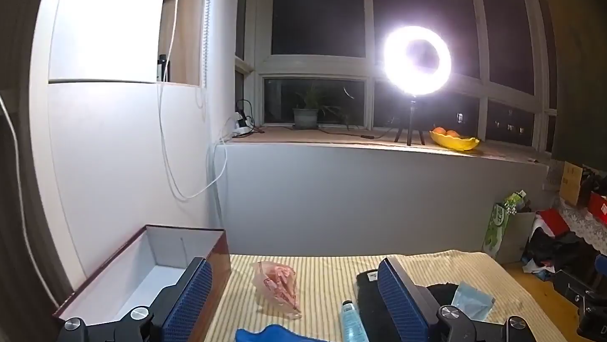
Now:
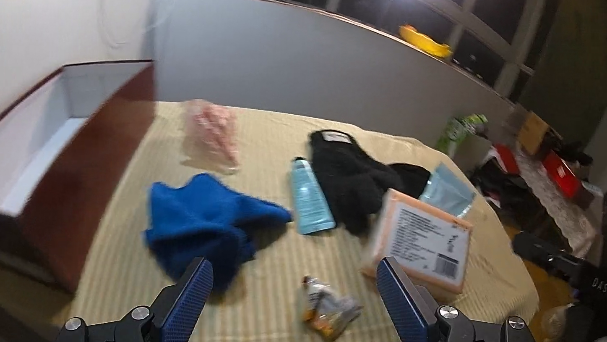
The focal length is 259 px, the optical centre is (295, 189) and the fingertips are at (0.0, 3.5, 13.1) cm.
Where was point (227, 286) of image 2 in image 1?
out of view
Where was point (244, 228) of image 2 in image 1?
out of view
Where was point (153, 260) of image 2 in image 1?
out of view
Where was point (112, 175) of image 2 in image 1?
[204, 323]
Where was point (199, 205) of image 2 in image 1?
out of view
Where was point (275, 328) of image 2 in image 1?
out of view
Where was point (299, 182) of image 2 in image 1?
[347, 321]
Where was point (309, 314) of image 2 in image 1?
out of view
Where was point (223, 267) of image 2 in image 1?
out of view
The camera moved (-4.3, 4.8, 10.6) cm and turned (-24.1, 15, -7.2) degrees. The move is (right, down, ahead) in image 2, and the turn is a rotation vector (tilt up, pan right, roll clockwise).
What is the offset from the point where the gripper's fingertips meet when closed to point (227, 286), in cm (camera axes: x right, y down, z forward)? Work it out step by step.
In image 1: out of view, so can't triangulate
Depth ≈ 19.0 cm
Right of the camera ≈ -5.4 cm
Down from the camera ≈ 7.6 cm
Offset = (right, down, depth) - fingertips = (-5.4, 7.6, 19.0) - (0.0, 3.5, 13.1) = (-5.4, 4.1, 5.9) cm
Is that point where the fingertips would close? no
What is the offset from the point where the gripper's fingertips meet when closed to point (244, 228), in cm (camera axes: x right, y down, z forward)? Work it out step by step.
In image 1: out of view, so can't triangulate
Depth ≈ 21.8 cm
Right of the camera = (x - centre x) * depth / focal length = (244 - 295) * 21.8 / 259 = -4.3 cm
Down from the camera = (y - centre y) * depth / focal length = (228 - 189) * 21.8 / 259 = 3.3 cm
Offset = (right, down, depth) - fingertips = (-4.3, 3.3, 21.8) - (0.0, 3.5, 13.1) = (-4.3, -0.2, 8.7) cm
Is that point where the fingertips would close? no
